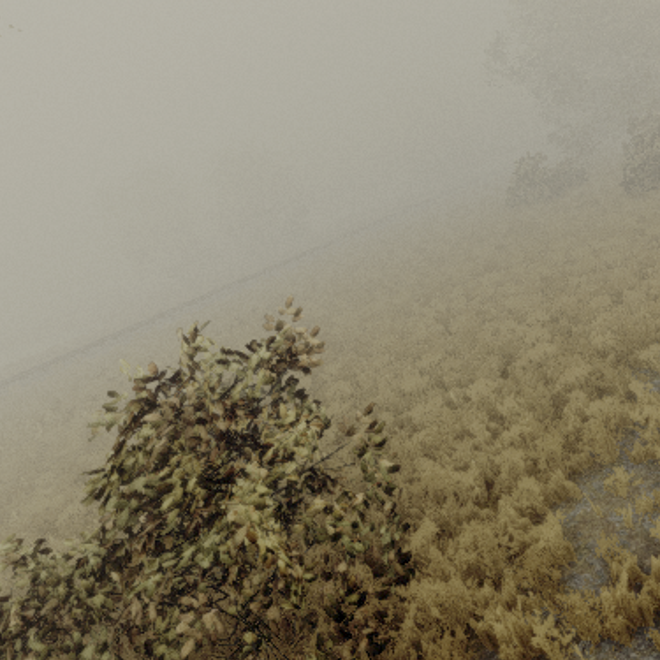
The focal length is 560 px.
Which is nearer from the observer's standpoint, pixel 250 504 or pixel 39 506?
pixel 250 504

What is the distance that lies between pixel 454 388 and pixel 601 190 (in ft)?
66.8

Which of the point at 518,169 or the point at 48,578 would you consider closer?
the point at 48,578

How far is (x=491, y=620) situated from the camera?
19.0ft

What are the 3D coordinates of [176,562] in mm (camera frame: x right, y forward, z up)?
(-1349, 5567, -2062)

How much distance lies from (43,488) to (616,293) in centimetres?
1492

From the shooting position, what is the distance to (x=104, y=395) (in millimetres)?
22578

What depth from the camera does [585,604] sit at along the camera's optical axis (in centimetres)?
532

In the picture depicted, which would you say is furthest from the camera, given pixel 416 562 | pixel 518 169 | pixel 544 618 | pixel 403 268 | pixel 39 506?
pixel 518 169

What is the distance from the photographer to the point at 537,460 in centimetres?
824

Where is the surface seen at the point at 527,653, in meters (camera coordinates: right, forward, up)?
(1.84, 5.39, -2.94)

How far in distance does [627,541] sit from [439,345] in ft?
26.2

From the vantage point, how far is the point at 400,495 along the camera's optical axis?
25.1 feet

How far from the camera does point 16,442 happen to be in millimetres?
20655

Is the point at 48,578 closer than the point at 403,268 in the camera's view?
Yes

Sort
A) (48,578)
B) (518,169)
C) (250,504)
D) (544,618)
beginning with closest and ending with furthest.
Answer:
1. (250,504)
2. (544,618)
3. (48,578)
4. (518,169)

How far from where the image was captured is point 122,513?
5598mm

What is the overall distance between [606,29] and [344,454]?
3228 cm

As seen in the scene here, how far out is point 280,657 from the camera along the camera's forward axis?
20.4 feet

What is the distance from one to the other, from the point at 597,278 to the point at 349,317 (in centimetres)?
873

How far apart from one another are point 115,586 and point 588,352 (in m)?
8.40

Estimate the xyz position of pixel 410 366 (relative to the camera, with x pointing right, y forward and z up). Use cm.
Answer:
(201, 1363, -82)
